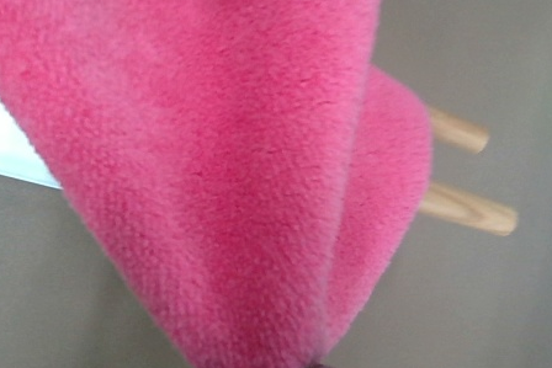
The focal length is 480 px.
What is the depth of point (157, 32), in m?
0.131
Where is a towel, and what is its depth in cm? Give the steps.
Location: (184, 72)
Edges: (72, 207), (380, 2)
Apparent size = √((380 − 72)² + (207 − 2)²) = 370 px
Real size ≈ 10.1 cm
Depth = focal length × real size / apparent size = 480 × 10.1 / 370 = 13.1 cm
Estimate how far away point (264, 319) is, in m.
0.112
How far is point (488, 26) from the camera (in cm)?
37.9
